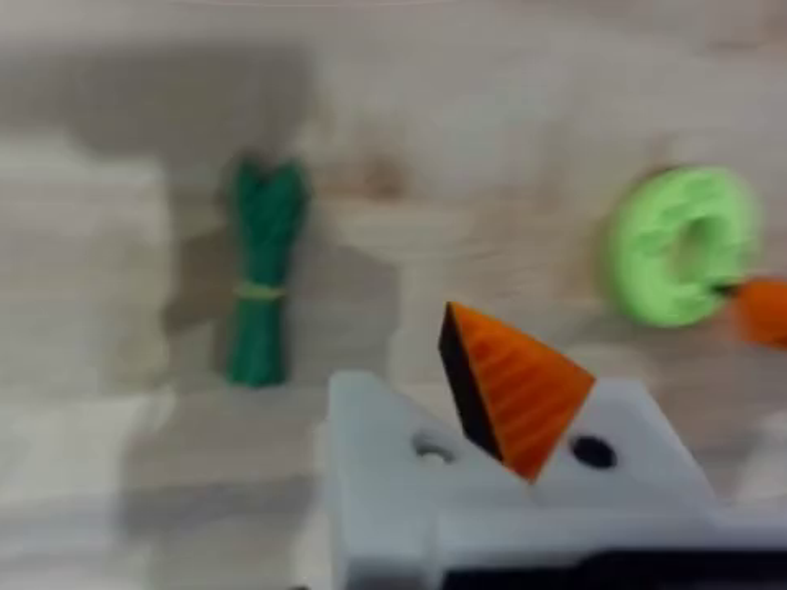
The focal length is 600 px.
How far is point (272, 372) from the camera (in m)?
0.271
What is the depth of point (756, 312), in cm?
36.4
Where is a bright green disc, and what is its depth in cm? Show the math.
Position in the image: (681, 246)
Edges: (682, 169), (682, 325)
Apparent size = 325 − 169 = 156 px
True size ≈ 8.9 cm
Depth = focal length × true size / apparent size = 600 × 8.9 / 156 = 34.2 cm
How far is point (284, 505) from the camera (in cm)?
30.9
